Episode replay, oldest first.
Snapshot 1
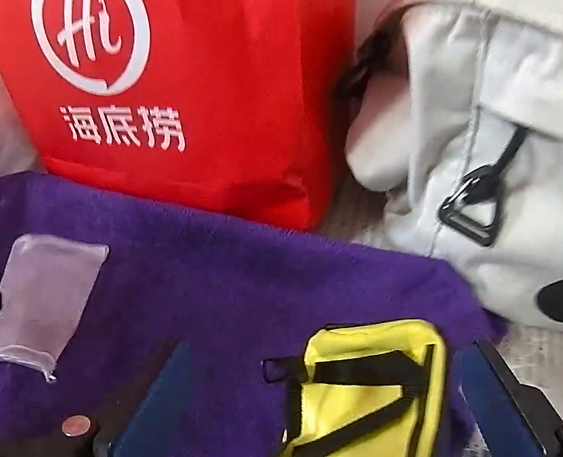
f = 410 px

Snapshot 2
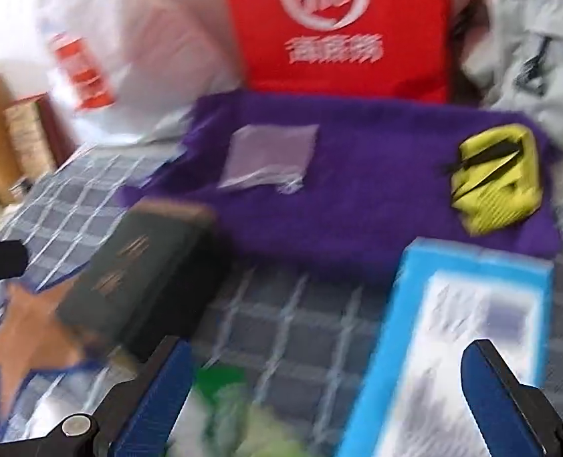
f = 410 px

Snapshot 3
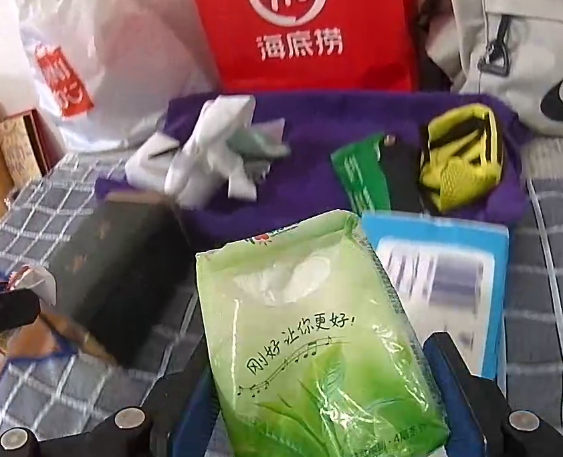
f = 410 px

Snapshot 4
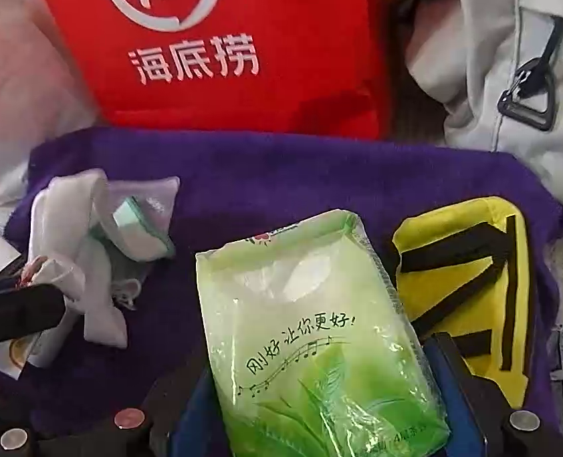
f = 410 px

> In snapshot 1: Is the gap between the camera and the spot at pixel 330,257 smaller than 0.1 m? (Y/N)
N
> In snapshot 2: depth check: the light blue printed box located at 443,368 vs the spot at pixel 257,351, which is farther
The spot at pixel 257,351 is farther.
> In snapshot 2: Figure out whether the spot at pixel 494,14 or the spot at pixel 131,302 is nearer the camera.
That's the spot at pixel 131,302.
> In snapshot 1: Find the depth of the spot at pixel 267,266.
It's about 0.235 m away.
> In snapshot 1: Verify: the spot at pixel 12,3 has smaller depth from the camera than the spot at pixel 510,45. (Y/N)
N
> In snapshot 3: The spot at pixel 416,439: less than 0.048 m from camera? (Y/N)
N
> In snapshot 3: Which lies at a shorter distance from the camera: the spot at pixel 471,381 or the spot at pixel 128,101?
The spot at pixel 471,381 is the nearer one.
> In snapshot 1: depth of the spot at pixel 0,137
Roughly 0.277 m from the viewpoint.
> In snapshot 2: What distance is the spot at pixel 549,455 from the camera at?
It's roughly 0.056 m from the lens.
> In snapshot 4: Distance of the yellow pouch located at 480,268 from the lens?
Around 0.168 m.
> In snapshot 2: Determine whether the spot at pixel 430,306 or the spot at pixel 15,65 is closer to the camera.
The spot at pixel 430,306 is nearer.
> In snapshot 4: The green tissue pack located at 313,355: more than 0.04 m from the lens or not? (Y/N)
Y
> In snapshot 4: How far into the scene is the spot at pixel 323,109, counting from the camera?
I'd estimate 0.241 m.
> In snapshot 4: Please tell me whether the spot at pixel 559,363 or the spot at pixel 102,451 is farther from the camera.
It's the spot at pixel 559,363.
